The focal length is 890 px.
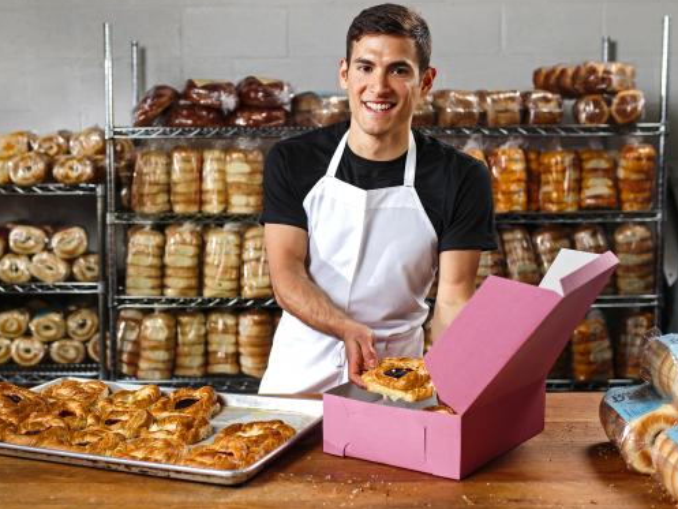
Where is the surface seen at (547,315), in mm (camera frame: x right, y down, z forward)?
(300, 88, 1304)

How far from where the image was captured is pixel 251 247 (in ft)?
12.2

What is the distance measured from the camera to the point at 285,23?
4.10 m

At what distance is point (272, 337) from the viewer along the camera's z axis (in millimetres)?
3765

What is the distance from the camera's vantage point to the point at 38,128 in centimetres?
412

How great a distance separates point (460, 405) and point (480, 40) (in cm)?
302

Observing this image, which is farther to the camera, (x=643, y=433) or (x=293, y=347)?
(x=293, y=347)

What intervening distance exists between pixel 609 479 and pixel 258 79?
2602 millimetres

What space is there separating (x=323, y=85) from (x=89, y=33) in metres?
1.13

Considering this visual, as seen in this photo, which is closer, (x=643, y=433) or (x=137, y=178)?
(x=643, y=433)

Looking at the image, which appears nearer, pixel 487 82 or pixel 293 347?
pixel 293 347

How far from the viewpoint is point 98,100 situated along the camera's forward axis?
4.12 meters

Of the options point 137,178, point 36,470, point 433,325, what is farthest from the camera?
point 137,178

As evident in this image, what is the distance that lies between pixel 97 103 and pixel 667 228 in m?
2.72

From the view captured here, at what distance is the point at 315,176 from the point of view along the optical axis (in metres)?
2.46

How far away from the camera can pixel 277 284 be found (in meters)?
2.40

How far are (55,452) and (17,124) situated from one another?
298 cm

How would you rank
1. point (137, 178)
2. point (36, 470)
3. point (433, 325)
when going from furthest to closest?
point (137, 178) > point (433, 325) > point (36, 470)

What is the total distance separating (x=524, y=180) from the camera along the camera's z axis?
3732 millimetres

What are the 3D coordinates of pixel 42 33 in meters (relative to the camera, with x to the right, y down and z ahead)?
(-1.39, -1.04, 4.08)

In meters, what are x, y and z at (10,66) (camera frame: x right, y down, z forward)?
(-1.55, -0.89, 4.09)

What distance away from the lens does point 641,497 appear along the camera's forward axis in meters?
1.42

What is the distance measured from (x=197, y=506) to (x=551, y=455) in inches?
25.5
